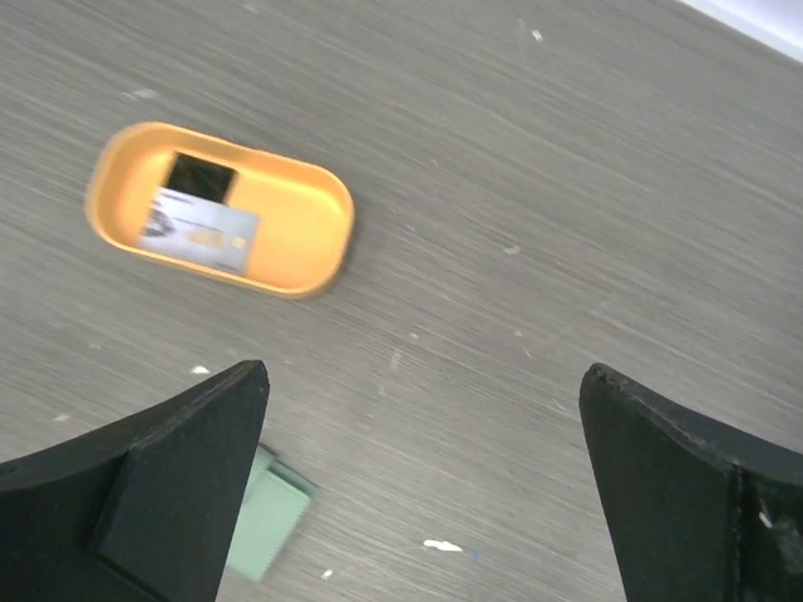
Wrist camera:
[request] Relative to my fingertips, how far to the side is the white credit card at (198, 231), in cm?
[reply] Should be 18.3 centimetres to the left.
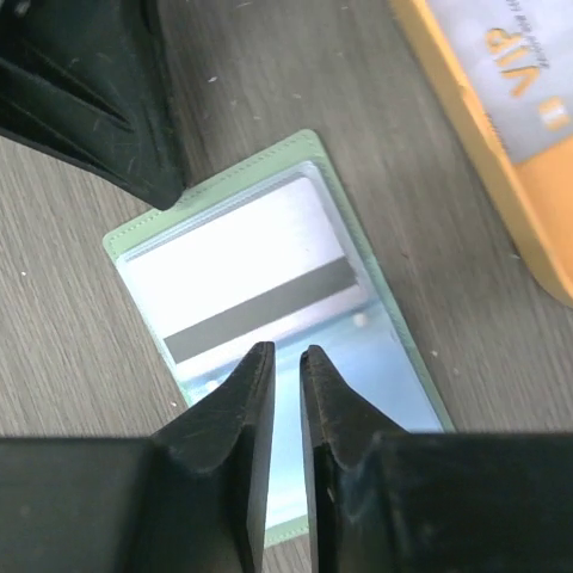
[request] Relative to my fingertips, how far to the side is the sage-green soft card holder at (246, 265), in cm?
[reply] Should be 1.8 centimetres to the left.
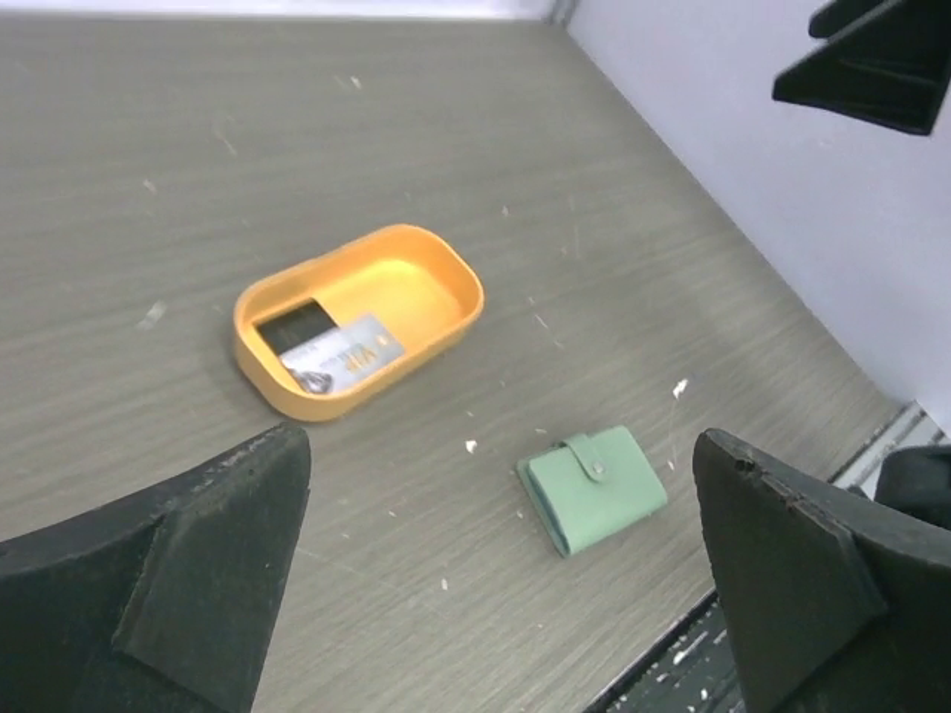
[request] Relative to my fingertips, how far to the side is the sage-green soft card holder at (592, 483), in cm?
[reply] Should be 6.3 centimetres to the right.
